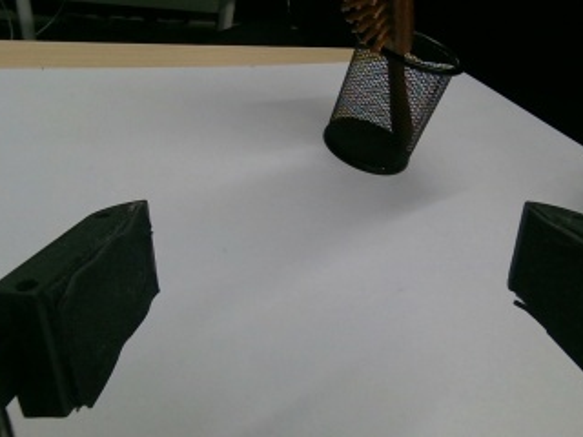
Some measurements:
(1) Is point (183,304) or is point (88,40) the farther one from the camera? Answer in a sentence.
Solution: It's point (88,40).
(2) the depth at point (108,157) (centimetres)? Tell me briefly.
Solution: Roughly 27.0 centimeters from the viewpoint.
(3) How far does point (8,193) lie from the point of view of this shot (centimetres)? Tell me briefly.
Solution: Maybe 22.5 centimeters.
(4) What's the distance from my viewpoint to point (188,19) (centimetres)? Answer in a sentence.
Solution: The camera is 215.1 centimeters from point (188,19).
